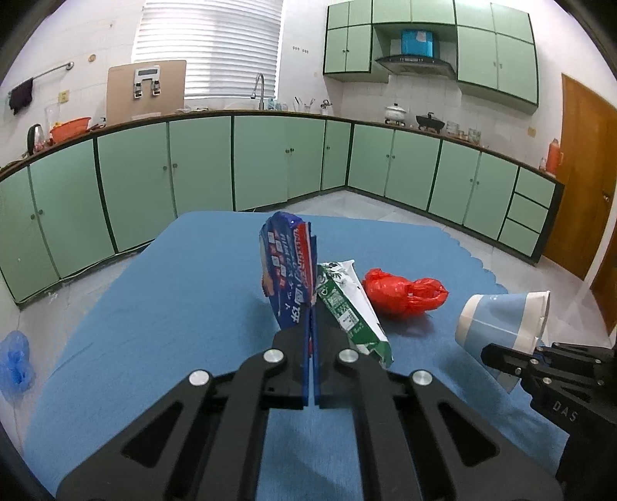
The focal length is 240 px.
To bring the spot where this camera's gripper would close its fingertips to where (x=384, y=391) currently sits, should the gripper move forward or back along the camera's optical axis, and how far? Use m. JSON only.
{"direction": "back", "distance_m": 0.072}

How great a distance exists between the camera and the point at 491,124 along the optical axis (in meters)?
1.601

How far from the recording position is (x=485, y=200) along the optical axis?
1547 millimetres

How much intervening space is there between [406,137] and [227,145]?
1.531m

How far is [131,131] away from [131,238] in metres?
0.616

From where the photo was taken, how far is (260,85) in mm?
1727

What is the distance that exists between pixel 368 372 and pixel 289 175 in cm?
190.2

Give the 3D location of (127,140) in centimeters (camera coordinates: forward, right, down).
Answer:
(85.8, -96.7, -58.9)

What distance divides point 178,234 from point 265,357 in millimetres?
364

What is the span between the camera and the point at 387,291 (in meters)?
0.200

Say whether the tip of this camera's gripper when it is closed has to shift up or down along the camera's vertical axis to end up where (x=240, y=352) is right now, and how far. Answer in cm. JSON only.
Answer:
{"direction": "down", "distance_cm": 5.1}

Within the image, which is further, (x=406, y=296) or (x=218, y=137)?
(x=218, y=137)

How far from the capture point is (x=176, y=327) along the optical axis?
0.198 m

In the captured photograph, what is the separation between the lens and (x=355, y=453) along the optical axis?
112mm

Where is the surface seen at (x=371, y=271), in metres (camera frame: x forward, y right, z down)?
(0.224, 0.058, 0.019)

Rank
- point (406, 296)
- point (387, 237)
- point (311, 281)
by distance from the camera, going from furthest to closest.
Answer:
point (387, 237), point (406, 296), point (311, 281)

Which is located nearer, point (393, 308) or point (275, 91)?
point (393, 308)

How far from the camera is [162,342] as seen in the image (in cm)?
17.9

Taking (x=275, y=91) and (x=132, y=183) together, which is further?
(x=275, y=91)

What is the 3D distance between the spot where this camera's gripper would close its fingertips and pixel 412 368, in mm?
118

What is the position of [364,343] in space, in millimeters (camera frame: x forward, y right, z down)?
(147, 36, 60)

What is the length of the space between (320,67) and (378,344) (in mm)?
3001

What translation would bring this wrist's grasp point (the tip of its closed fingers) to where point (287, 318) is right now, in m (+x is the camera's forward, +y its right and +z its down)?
(0.008, -0.014, 0.005)

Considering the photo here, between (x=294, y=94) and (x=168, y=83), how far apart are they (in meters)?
1.435

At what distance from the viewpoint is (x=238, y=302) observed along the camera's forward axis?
0.778ft

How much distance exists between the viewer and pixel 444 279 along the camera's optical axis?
291mm

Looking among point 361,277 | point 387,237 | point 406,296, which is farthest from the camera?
point 387,237
